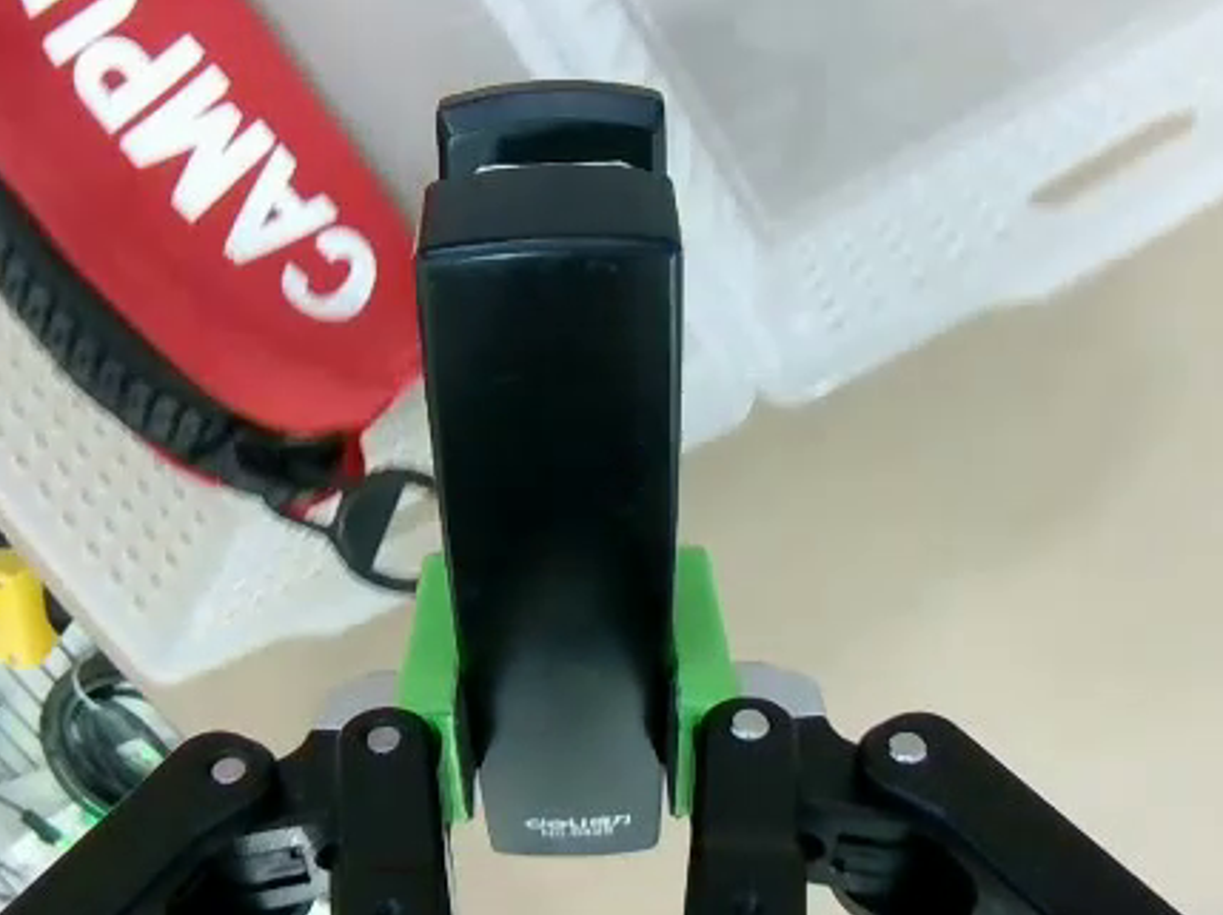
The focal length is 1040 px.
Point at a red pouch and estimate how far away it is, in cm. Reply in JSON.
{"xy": [126, 106], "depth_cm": 24.7}
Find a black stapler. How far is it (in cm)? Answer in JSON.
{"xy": [548, 477], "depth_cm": 10.6}
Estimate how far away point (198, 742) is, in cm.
10.1
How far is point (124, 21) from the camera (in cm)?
24.8
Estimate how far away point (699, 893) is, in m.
0.08
